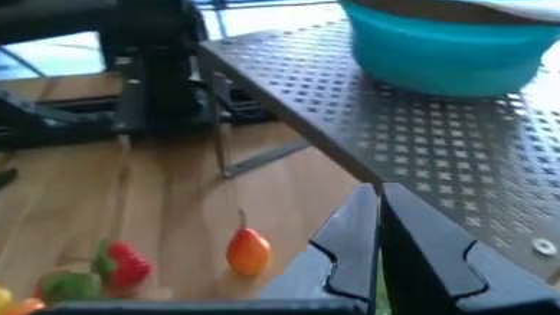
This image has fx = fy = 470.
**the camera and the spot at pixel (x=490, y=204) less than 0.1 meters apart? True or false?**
false

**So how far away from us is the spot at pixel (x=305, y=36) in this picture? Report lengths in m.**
Depth: 0.400 meters.

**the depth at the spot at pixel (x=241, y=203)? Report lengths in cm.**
Roughly 43.5 centimeters from the viewpoint.

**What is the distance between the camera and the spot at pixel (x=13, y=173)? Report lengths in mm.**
The depth is 479 millimeters.

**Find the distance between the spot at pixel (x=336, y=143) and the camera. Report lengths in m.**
Its depth is about 0.265 meters.

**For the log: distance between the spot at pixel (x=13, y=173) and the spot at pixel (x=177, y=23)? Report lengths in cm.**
~21.0 centimeters

